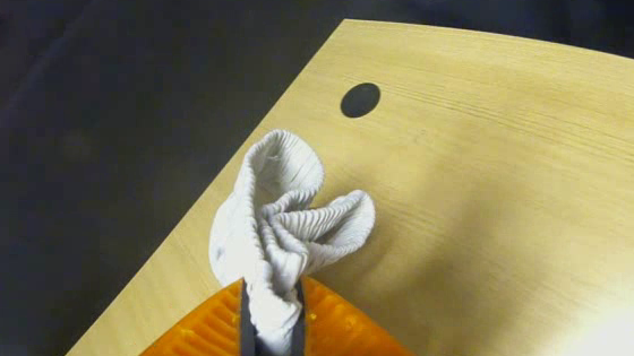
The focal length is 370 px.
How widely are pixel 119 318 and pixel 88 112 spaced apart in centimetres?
37.1

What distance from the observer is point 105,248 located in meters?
0.46

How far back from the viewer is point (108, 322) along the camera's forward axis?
0.49 metres

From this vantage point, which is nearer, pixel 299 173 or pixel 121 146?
pixel 299 173

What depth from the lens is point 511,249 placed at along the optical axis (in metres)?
0.24

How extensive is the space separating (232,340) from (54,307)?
581 mm

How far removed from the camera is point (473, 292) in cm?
24.2

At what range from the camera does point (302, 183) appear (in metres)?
0.19

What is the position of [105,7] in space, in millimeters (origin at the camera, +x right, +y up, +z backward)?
(-218, 198, -289)

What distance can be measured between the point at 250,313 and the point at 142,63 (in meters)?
0.35

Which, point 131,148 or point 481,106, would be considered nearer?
point 481,106

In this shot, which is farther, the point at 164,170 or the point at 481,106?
the point at 164,170

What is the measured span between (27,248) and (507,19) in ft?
2.93

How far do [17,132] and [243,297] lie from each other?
14.58 inches

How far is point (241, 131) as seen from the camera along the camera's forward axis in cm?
49.4

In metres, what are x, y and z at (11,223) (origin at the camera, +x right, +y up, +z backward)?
(-0.395, -0.088, -0.350)

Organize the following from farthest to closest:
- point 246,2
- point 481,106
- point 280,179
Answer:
point 246,2
point 481,106
point 280,179

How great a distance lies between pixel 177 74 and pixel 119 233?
10.74 inches

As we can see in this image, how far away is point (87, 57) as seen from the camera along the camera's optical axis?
0.31 meters

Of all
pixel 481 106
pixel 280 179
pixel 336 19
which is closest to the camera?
pixel 280 179

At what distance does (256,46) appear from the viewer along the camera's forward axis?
42.7cm

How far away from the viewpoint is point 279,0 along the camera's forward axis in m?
0.40

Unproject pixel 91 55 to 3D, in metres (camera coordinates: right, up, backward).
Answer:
(-0.242, 0.144, -0.312)
